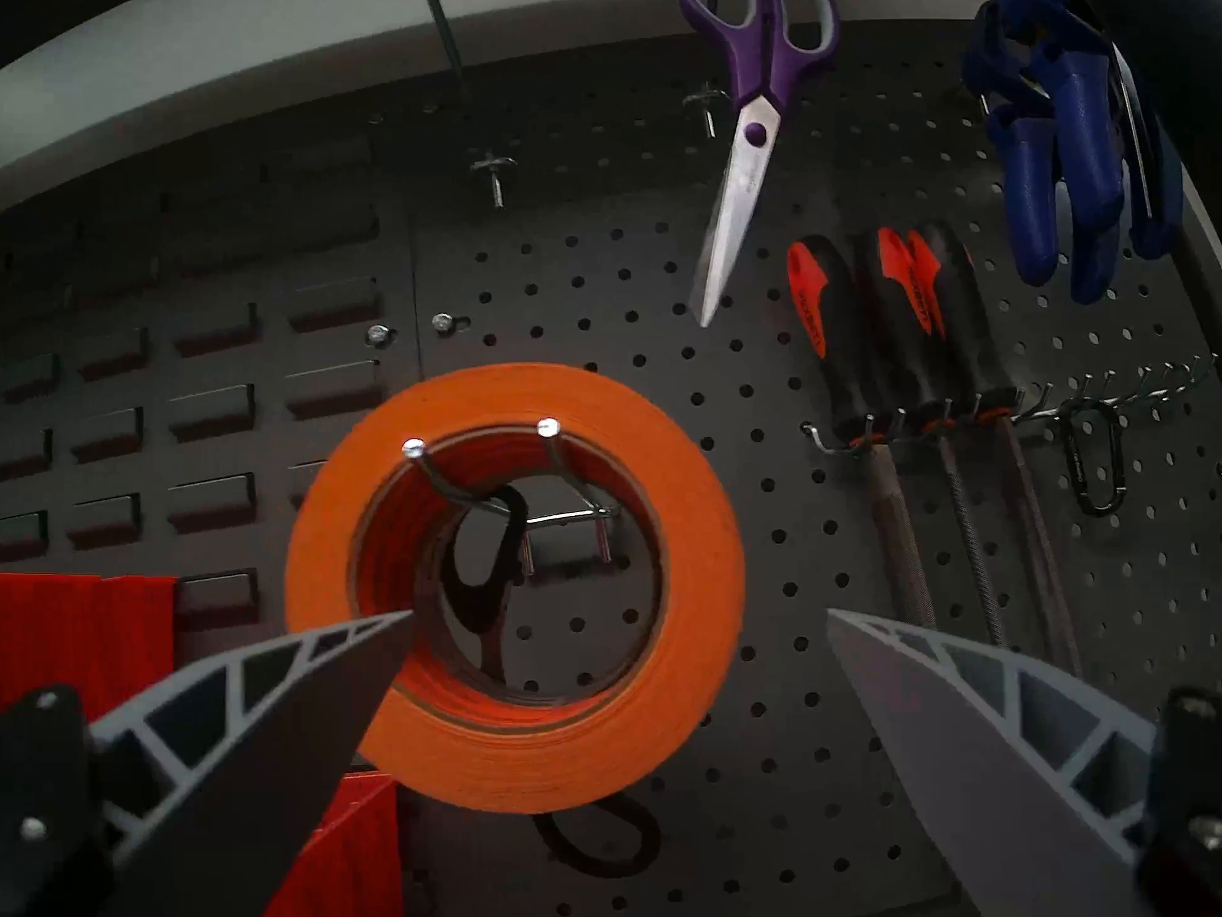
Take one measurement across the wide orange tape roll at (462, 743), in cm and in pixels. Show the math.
Actual size ≈ 11.1 cm
Edge pixels: (407, 390), (635, 780)
Size in pixels = √((635 - 407)² + (780 - 390)²) = 452 px
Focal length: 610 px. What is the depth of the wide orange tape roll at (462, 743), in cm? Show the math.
Depth = focal length · actual size / size in pixels = 610 · 11.1 / 452 = 15.0 cm
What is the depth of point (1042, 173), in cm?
26.5
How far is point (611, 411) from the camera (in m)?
0.15
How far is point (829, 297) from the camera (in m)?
0.28
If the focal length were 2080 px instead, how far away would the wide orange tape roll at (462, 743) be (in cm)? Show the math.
Depth = focal length · actual size / size in pixels = 2080 · 11.1 / 452 = 51.1 cm
